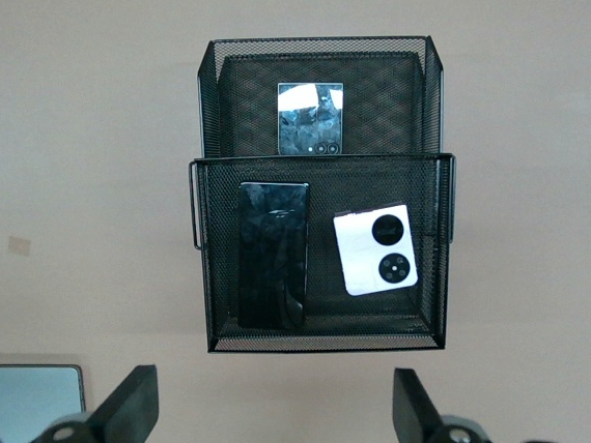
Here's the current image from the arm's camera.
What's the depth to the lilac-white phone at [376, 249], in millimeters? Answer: 402 millimeters.
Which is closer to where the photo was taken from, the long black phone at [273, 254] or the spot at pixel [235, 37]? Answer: The long black phone at [273, 254].
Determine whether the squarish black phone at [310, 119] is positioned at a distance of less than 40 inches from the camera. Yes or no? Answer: Yes.
